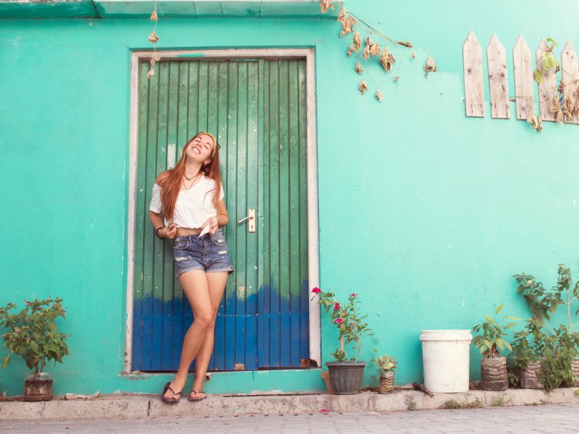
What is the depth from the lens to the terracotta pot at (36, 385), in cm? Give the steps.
Opposite edges: (23, 387), (52, 387)
True size across the view ≈ 24.0 cm
Size in pixels = 52 − 23 = 29 px
Focal length ≈ 620 px
Distance from the camera = focal length × true size / size in pixels = 620 × 24.0 / 29 = 513.1 cm
